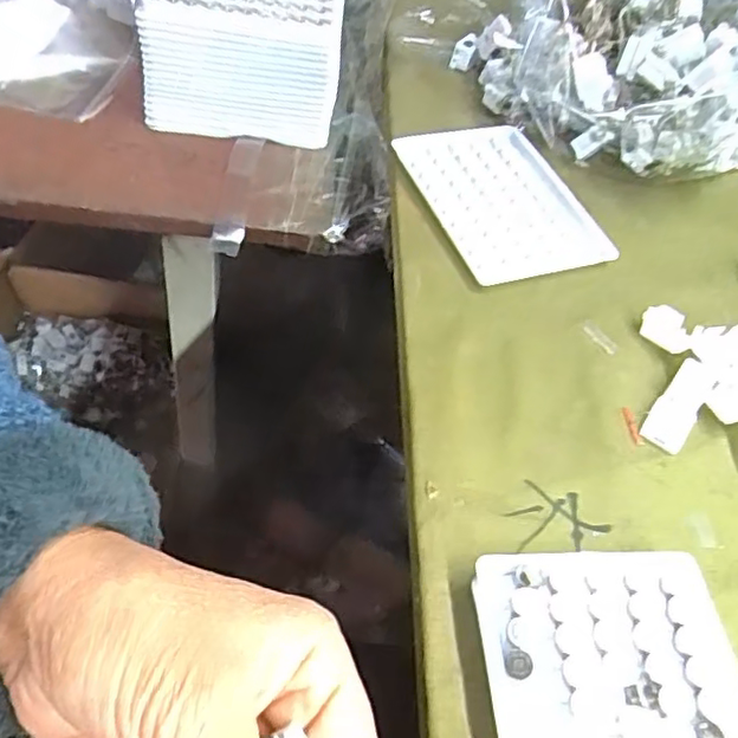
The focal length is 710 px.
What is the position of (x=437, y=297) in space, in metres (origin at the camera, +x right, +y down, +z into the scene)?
(0.036, -0.038, 0.377)

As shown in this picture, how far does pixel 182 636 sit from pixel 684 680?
18.7 cm

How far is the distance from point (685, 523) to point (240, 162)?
35.8 cm

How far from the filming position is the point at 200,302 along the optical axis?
596 millimetres

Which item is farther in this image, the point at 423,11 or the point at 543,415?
the point at 423,11

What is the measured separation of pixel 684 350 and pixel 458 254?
0.131 meters

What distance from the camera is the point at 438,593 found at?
281 mm

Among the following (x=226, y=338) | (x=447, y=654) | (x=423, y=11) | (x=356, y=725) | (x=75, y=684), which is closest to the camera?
(x=75, y=684)

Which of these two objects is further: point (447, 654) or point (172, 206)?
point (172, 206)

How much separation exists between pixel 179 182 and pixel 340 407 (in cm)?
60.3

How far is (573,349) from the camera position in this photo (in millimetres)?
371

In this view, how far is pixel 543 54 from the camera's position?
0.469 m

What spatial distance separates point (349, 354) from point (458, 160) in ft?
2.807

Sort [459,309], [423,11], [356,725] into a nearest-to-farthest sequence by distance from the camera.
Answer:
[356,725] → [459,309] → [423,11]

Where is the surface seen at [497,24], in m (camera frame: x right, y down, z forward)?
(0.091, -0.245, 0.501)

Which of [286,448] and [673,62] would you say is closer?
[673,62]

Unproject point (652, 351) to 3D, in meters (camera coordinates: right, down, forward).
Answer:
(0.153, -0.009, 0.380)

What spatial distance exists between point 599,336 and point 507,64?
0.726 ft

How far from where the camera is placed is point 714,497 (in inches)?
12.93

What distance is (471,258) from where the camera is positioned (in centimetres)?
39.8

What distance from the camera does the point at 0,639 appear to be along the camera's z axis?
205 millimetres

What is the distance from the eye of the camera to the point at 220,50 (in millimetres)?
456

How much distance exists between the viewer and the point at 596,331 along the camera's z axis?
381 mm
